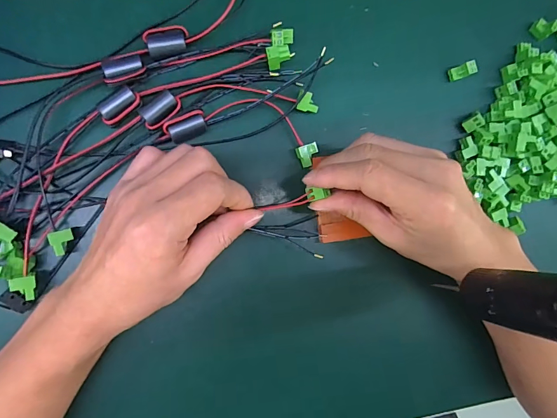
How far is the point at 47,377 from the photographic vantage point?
0.22 m

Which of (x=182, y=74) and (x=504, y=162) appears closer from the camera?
(x=182, y=74)

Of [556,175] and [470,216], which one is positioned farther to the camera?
[556,175]

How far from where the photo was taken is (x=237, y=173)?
12.11 inches

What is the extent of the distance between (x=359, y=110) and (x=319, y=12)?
9.0 centimetres

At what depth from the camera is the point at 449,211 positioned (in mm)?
224

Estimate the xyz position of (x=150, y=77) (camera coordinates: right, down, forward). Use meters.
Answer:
(-0.101, -0.103, 0.284)

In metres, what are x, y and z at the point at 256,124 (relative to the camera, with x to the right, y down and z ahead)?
(-0.018, -0.070, 0.300)

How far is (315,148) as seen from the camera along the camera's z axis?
0.30 metres

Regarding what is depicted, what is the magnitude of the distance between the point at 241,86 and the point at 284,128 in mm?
49

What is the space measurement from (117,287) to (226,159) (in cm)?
13.2

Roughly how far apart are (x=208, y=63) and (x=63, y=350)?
0.758 feet

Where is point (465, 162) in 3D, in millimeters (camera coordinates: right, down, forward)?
(167, -41, 328)

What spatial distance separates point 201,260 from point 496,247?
217mm

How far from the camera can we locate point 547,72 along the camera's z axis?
335 mm

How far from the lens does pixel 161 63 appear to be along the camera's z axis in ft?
0.93

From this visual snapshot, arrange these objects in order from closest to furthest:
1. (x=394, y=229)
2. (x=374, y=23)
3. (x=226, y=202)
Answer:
(x=226, y=202), (x=394, y=229), (x=374, y=23)

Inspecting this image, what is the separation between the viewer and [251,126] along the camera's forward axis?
299 mm

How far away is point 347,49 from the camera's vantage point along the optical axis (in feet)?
1.05

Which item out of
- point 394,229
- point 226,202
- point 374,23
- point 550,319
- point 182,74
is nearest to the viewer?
point 550,319

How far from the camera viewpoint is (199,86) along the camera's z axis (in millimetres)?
288

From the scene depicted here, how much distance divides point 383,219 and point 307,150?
86 millimetres

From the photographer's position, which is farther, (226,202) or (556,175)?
(556,175)
